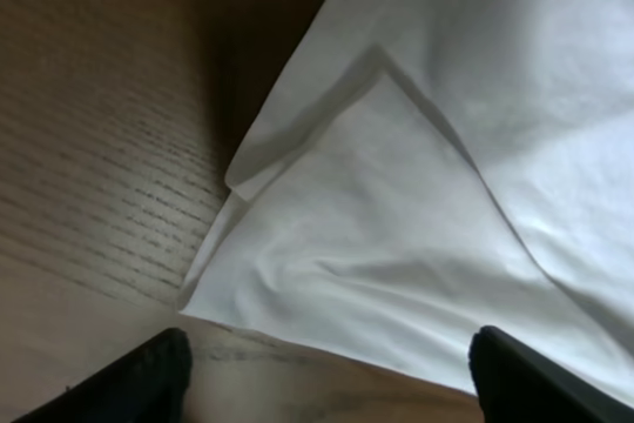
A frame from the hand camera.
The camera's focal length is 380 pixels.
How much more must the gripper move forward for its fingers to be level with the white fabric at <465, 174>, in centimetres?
9.0 cm.
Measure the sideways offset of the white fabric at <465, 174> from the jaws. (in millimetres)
Right: 60 mm.
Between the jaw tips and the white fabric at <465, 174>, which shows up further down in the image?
The jaw tips.
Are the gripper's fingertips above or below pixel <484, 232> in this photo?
Below.
